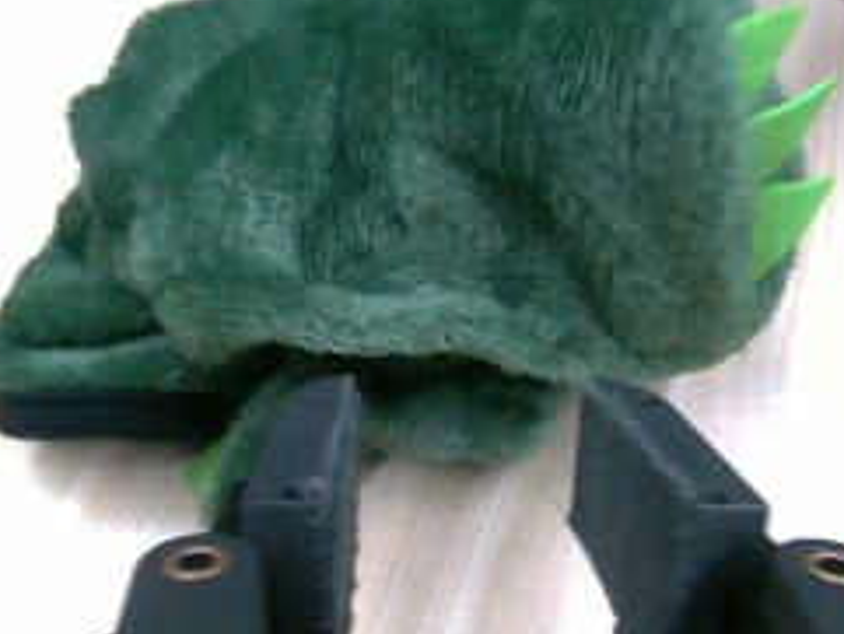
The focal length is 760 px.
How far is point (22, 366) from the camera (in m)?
0.154
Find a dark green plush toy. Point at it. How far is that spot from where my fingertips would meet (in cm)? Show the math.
Where the fingertips would meet: pixel (467, 443), depth ≈ 11.4 cm
Dark green plush toy: pixel (443, 187), depth ≈ 12.8 cm
Ahead = object depth - fingertip depth = 12.8 - 11.4 = 1.4 cm
Right of the fingertips ≈ -0.3 cm
Down from the fingertips ≈ -4.2 cm
Distance = sqrt(ahead^2 + right^2 + down^2) = sqrt(1.4^2 + (-0.3)^2 + (-4.2)^2) = 4.4 cm
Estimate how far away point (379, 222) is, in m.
0.132
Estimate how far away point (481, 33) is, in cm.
11.6
